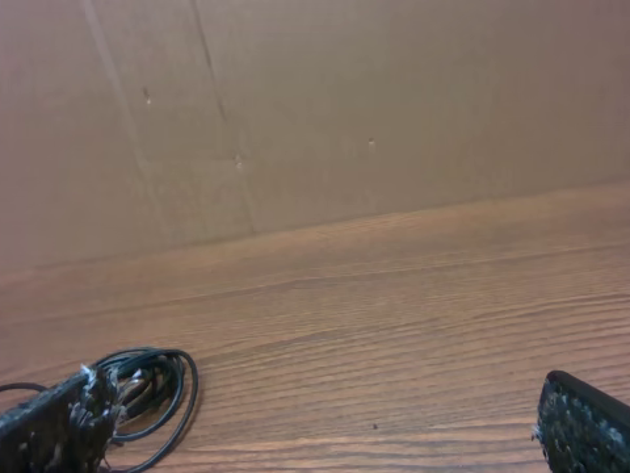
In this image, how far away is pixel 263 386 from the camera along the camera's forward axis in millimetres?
364

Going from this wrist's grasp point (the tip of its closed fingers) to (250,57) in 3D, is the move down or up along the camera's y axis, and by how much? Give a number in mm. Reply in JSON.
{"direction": "up", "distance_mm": 268}

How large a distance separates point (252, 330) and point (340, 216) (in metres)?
0.259

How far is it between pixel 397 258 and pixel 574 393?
1.424ft

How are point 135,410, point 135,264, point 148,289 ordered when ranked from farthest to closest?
point 135,264, point 148,289, point 135,410

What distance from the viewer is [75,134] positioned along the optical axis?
0.623 meters

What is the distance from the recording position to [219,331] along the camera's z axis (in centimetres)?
44.9

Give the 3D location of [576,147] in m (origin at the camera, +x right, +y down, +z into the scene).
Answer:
(0.362, -0.122, 0.568)

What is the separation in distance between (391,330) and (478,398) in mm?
105

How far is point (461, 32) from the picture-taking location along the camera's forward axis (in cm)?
52.2

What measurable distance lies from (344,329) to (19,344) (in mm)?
390

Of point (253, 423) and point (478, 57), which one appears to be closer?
point (253, 423)

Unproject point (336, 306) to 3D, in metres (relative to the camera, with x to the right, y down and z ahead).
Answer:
(0.023, 0.074, 0.447)

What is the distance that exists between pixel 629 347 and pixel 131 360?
42.3 centimetres

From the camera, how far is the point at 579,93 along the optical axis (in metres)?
0.539

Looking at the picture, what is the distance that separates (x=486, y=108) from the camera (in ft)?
1.829

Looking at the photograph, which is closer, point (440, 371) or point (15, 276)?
point (440, 371)

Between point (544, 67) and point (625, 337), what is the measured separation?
36.3cm

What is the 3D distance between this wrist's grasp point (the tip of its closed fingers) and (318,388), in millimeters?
269

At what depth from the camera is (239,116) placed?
592 mm

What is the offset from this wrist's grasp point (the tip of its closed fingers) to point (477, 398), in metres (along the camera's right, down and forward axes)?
(0.115, 0.084, 0.211)

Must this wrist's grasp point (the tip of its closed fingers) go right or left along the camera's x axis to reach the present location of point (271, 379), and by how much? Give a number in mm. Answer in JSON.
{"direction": "left", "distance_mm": 41}

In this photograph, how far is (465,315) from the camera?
391mm

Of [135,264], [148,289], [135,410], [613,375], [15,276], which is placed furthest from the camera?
[15,276]

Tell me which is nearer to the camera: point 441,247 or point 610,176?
point 441,247

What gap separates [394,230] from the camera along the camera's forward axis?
22.88 inches

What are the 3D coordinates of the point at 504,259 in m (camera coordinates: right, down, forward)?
(0.210, 0.026, 0.461)
